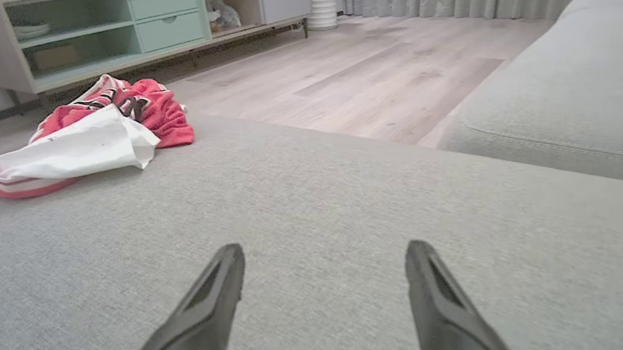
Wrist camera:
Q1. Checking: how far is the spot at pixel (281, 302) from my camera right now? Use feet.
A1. Its depth is about 0.7 feet.

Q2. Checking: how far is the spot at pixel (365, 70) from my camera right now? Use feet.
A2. Its depth is about 7.3 feet.

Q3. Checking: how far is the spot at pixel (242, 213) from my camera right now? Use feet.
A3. Its depth is about 1.0 feet.

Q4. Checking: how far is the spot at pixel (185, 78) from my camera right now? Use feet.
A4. Its depth is about 7.7 feet.

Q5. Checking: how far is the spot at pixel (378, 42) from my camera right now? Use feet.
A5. Its depth is about 9.2 feet.

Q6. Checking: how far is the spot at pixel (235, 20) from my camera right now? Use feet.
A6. Its depth is about 9.1 feet.

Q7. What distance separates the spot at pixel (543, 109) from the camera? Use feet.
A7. About 1.8 feet from the camera.

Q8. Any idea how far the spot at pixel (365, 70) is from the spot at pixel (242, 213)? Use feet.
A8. Estimated: 6.6 feet.

